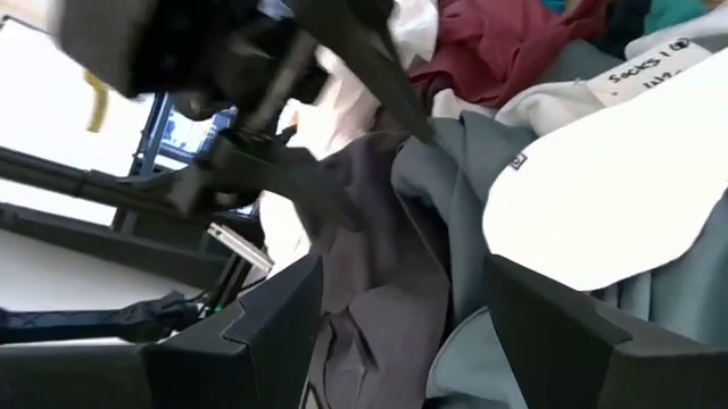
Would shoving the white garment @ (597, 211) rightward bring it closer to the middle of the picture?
no
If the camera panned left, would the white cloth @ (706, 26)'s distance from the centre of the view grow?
yes
